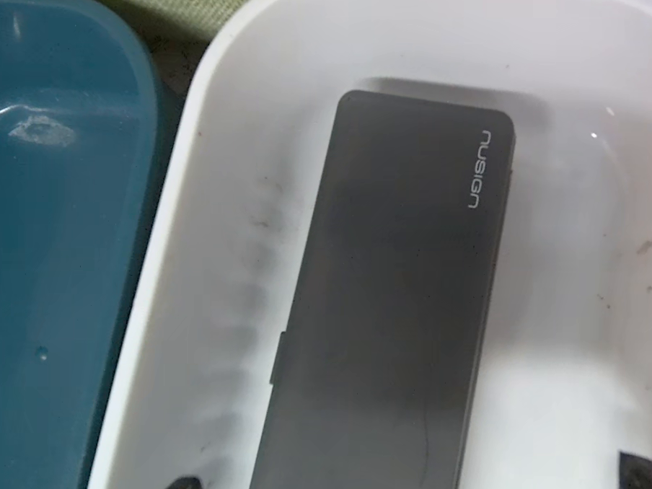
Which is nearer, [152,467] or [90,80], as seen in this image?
[152,467]

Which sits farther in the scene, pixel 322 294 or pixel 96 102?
pixel 96 102

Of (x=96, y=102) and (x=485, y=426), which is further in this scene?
(x=96, y=102)

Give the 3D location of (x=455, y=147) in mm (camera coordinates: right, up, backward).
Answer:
(48, 33, -169)

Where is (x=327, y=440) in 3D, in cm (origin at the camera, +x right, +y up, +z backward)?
(0.2, -6.2, -16.9)

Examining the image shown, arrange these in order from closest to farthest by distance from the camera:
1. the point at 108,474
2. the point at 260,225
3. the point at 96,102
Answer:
the point at 108,474, the point at 260,225, the point at 96,102

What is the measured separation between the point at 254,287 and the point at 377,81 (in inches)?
3.52

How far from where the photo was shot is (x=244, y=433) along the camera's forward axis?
0.20 meters

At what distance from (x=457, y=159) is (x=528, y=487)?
4.49 inches

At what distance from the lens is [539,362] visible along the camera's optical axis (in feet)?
0.56

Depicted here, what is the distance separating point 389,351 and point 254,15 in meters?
0.11

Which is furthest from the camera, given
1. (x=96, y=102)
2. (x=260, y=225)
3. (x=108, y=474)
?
(x=96, y=102)

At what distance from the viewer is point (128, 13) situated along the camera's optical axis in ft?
0.64

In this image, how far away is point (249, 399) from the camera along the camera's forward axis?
7.86 inches

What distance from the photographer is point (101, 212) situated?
24.0 cm

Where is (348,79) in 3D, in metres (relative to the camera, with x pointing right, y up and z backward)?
(0.010, 0.061, -0.190)

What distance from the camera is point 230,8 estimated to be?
17.2 centimetres

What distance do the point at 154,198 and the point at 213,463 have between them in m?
0.09

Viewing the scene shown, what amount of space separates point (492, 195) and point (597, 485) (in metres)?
0.10

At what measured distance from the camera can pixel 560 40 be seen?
0.473 ft

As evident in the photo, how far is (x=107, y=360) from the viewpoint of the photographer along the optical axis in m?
0.16

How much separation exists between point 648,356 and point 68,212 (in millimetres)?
248

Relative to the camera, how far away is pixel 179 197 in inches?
6.26
